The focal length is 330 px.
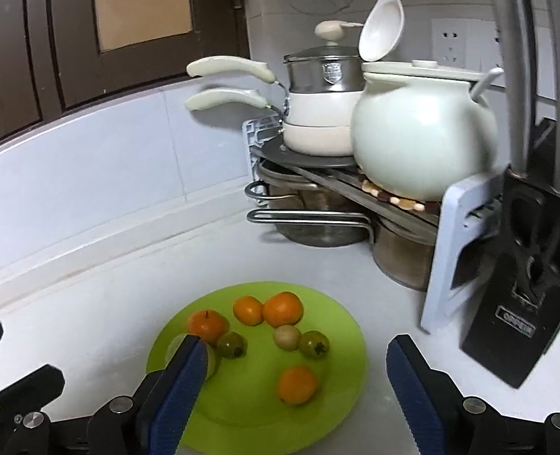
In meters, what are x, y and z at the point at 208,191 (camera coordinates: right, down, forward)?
(-0.128, -0.065, 0.578)

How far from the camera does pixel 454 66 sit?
37.3 centimetres

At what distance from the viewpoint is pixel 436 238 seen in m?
0.256

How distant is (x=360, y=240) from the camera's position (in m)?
0.481

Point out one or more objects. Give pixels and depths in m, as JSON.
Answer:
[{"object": "white round pot", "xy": [420, 146], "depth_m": 0.255}, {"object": "plate", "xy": [345, 395], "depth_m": 0.249}]

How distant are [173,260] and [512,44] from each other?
49.7cm

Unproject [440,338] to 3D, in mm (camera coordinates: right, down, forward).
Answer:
(172, 118, 306)

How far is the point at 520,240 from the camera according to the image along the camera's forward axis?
198 millimetres

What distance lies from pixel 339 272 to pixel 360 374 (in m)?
0.180

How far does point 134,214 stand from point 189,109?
0.200 meters

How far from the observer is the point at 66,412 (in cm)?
25.7

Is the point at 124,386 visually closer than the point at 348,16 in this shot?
Yes

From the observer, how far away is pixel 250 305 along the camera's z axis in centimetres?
34.6

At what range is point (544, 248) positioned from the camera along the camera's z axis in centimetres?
17.2

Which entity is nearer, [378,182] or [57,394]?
[57,394]

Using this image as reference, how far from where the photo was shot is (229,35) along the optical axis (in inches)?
21.07

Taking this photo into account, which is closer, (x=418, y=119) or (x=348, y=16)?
(x=418, y=119)

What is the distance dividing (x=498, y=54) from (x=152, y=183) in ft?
1.812
